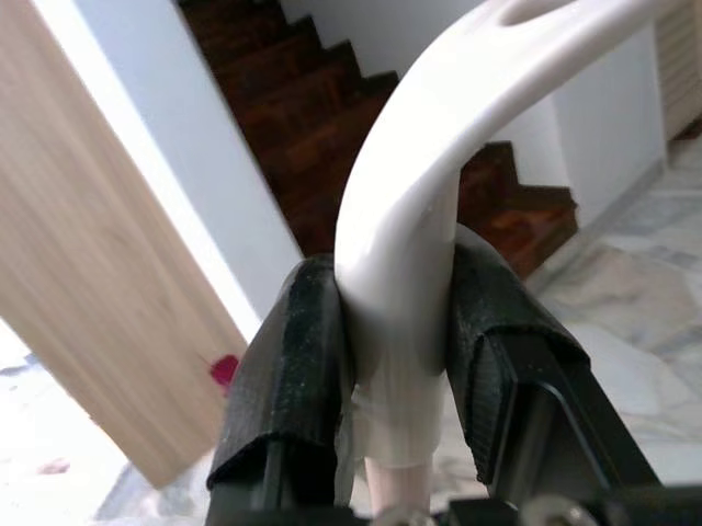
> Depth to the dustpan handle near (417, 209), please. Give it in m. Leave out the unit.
0.062
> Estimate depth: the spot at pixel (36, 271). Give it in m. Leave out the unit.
1.023
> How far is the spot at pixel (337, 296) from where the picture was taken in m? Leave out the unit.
0.076
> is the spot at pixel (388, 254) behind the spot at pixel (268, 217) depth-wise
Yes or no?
No.
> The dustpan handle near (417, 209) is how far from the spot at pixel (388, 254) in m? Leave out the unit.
0.008
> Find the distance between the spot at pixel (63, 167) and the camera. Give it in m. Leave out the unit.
1.012
